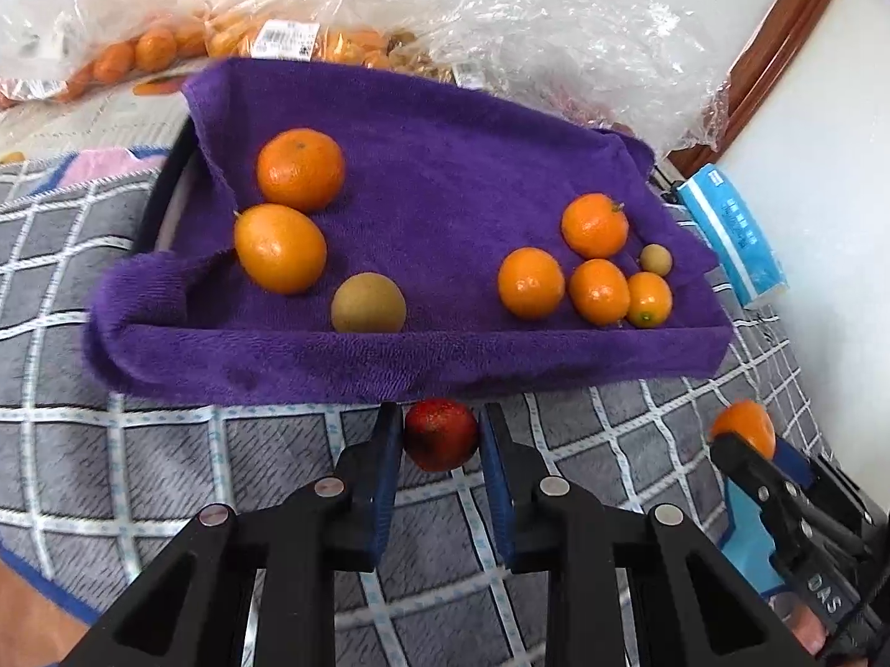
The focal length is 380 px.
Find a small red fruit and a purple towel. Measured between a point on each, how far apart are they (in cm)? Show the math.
Small red fruit: at (441, 434), depth ≈ 11.0 cm
Purple towel: at (447, 171), depth ≈ 22.6 cm
Offset in the image plane ≈ 12.6 cm
Depth offset = 22.6 − 11.0 = 11.6 cm
Distance = √(offset in the image plane² + depth offset²) = √(12.6² + 11.6²) = 17.1 cm
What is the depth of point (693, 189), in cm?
33.7
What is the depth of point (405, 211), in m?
0.192
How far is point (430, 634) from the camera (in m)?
0.094
